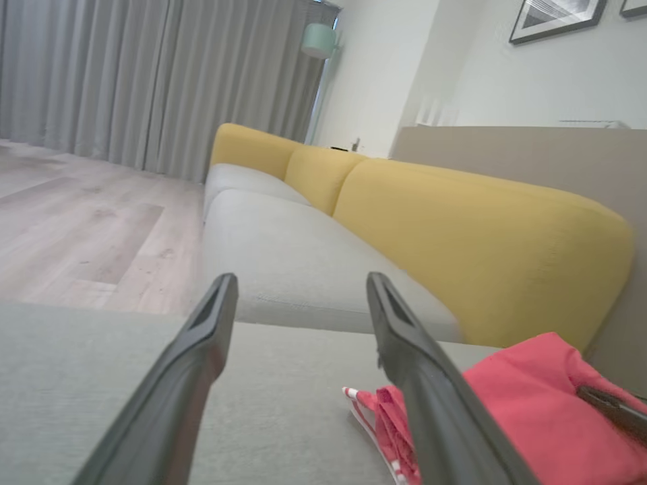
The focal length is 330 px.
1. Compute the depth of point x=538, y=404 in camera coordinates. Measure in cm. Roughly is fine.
Estimated at 26 cm.
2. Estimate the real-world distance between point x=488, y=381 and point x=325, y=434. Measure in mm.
I get 148 mm.
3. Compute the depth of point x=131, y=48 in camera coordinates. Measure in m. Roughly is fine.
Estimated at 2.90 m.
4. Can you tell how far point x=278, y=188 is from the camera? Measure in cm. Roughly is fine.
199 cm.
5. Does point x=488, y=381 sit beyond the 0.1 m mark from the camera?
Yes.
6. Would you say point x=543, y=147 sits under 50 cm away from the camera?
No.
